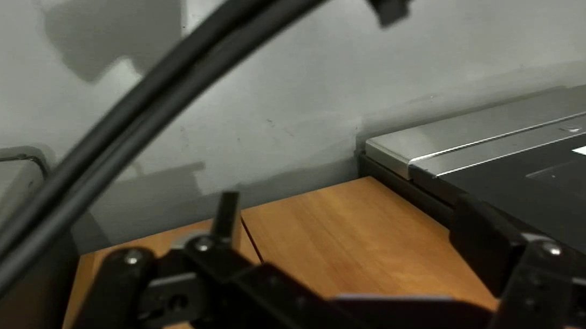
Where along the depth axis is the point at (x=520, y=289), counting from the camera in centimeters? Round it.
9 centimetres
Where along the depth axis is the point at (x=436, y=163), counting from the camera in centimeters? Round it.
85 centimetres
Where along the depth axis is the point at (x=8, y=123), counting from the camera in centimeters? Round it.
80 centimetres
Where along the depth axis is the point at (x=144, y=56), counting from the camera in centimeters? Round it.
85 centimetres
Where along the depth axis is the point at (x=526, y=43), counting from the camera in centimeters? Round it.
119 centimetres
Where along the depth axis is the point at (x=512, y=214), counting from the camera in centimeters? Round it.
64 centimetres
